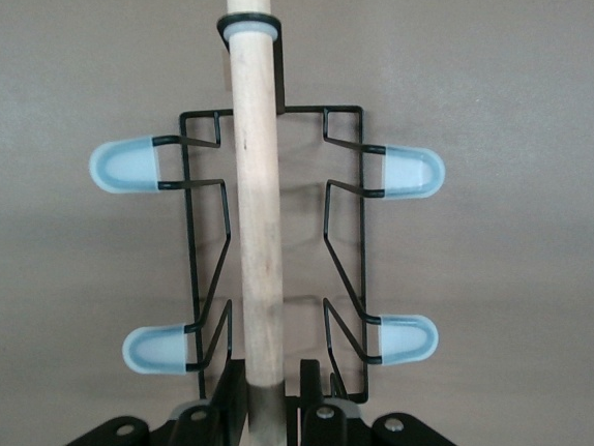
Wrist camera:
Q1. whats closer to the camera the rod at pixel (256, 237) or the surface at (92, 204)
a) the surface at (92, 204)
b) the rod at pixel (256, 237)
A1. b) the rod at pixel (256, 237)

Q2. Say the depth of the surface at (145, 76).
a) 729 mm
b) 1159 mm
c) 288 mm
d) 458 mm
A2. c) 288 mm

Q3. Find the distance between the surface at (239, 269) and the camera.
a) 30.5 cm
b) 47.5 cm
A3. a) 30.5 cm

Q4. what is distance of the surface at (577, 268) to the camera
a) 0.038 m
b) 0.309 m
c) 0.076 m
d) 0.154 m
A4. b) 0.309 m

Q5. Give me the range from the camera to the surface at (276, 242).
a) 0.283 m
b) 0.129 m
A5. b) 0.129 m

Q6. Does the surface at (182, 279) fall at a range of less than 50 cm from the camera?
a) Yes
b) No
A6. a) Yes

